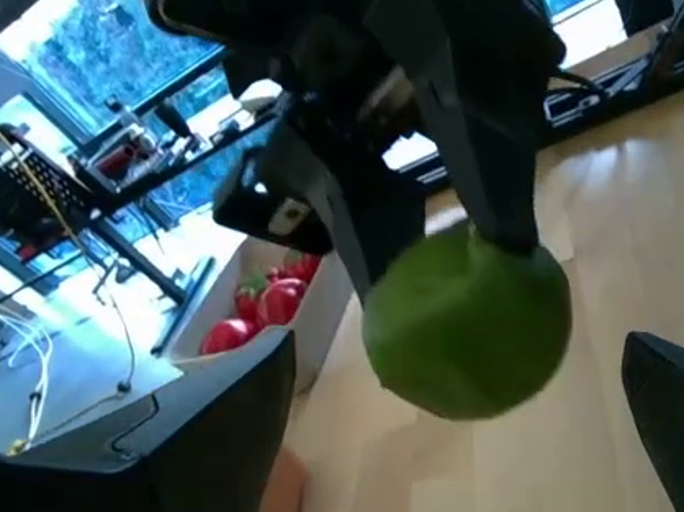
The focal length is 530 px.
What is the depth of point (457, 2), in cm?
14.1
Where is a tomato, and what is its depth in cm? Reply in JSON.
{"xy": [233, 332], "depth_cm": 51.1}
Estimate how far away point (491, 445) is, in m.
0.355
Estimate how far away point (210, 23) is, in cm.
16.2
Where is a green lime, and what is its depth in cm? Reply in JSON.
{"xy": [468, 305], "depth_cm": 11.2}
